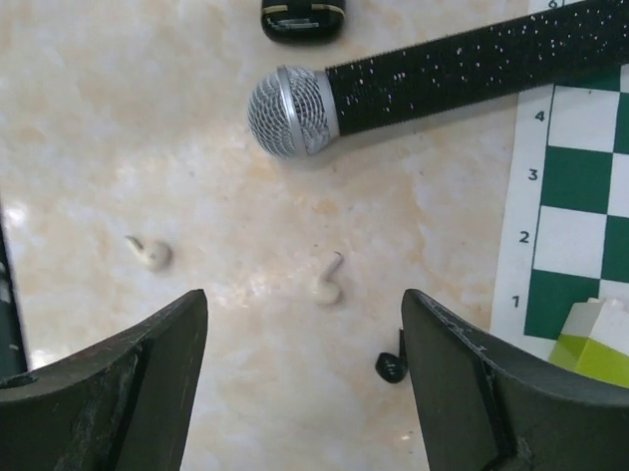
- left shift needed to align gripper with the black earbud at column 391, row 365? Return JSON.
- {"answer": false}
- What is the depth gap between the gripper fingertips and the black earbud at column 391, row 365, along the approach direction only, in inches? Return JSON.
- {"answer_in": 0.8}
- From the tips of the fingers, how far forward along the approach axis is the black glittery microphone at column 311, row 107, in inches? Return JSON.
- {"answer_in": 4.7}
